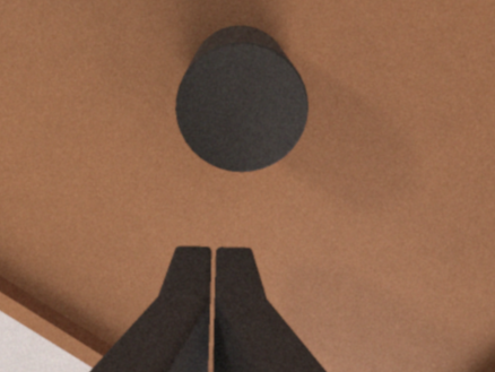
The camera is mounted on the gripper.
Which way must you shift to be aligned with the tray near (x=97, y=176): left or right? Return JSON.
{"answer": "left"}
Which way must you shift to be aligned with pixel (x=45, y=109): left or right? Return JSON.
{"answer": "left"}
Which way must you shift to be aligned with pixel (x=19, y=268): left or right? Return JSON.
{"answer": "left"}
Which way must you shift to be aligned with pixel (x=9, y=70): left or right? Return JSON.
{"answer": "left"}
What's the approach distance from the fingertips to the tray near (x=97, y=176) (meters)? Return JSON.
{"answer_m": 0.042}
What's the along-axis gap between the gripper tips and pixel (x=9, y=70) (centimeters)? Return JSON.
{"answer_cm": 4.3}
